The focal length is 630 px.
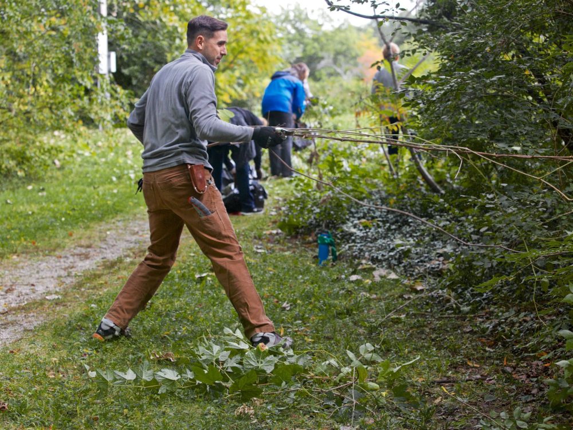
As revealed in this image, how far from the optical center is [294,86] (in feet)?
36.1

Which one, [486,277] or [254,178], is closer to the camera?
[486,277]

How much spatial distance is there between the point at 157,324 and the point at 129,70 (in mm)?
18393

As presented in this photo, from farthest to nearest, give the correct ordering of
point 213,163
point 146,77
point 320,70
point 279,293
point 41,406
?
point 320,70 > point 146,77 > point 213,163 > point 279,293 > point 41,406

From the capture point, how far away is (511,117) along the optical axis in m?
3.99

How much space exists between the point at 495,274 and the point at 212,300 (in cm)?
235

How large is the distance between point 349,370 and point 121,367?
4.97 ft

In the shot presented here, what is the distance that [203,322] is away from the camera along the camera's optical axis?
4867 mm

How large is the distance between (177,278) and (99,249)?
6.78 feet

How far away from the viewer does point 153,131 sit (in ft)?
14.2

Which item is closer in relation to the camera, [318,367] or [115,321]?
[318,367]

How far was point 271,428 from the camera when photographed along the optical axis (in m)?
3.28

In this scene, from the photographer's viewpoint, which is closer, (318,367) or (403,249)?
(318,367)

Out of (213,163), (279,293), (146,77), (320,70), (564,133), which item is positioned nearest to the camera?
(564,133)

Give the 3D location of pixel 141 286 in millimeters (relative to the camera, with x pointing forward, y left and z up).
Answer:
(4609, 1056, -525)

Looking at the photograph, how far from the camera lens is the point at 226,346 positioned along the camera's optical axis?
4.02 metres

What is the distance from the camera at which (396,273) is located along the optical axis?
6.15m

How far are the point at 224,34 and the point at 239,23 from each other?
531 inches

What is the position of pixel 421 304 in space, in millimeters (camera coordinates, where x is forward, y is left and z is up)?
(5273, -1127, -749)

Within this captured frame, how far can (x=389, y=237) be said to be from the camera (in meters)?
6.93

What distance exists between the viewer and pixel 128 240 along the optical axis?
27.2ft

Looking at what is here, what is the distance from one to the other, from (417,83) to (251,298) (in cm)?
179

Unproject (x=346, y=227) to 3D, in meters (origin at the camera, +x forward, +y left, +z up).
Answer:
(7.36, -0.70, -0.14)
